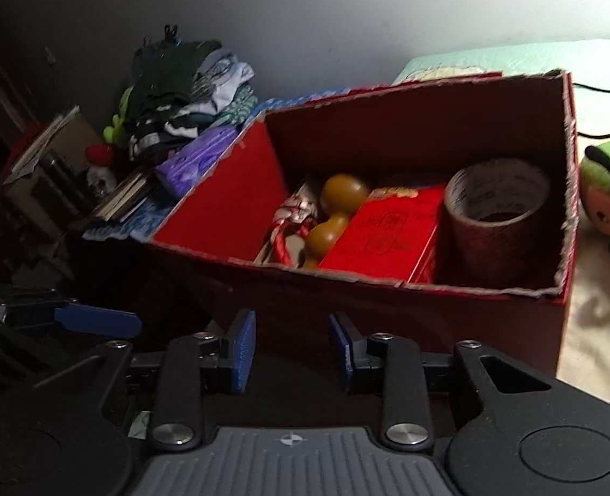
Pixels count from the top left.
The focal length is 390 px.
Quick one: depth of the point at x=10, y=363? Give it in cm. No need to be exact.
12

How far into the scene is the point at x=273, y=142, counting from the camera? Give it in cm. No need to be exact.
41

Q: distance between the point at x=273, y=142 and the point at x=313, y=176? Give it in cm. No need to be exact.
6

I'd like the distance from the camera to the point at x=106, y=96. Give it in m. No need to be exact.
1.36

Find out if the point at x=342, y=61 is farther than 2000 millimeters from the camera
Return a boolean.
False

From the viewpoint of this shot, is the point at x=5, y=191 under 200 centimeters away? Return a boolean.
True

